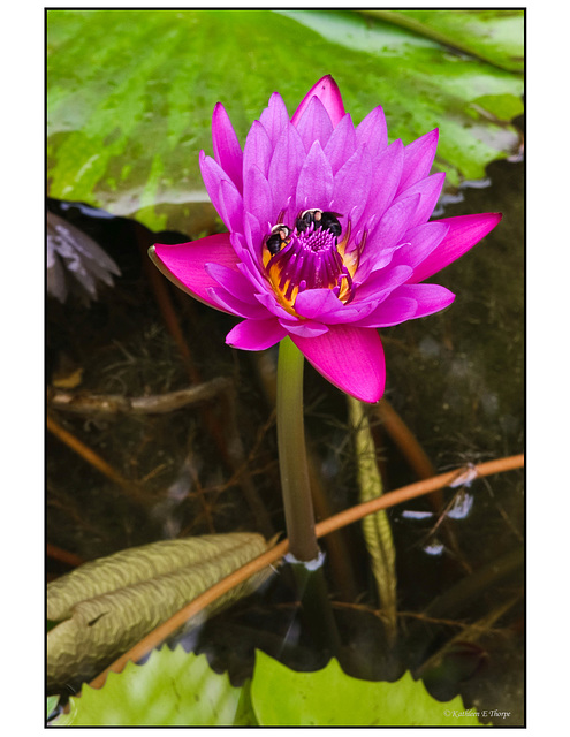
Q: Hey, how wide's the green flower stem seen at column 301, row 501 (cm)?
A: 1.0
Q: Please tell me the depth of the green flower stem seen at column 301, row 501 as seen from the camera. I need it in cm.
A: 30.9
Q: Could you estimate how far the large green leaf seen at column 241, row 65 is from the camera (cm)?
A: 34.3
